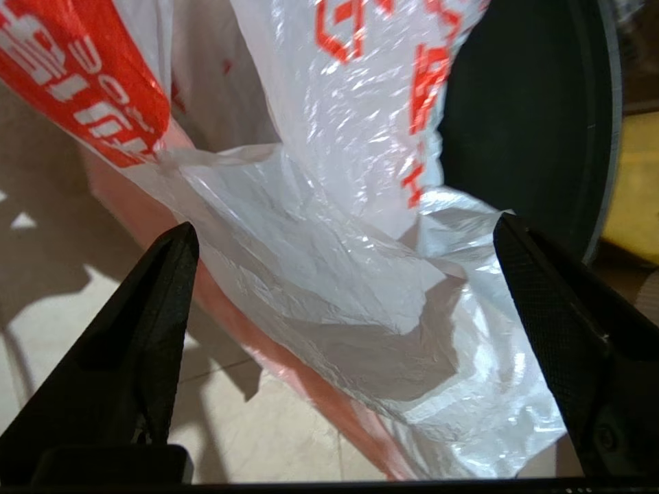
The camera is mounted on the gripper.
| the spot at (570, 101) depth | 291mm |
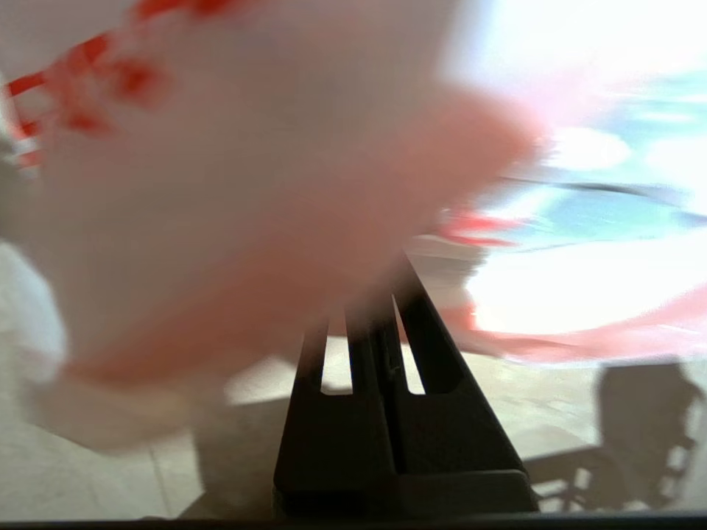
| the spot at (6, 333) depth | 375mm |
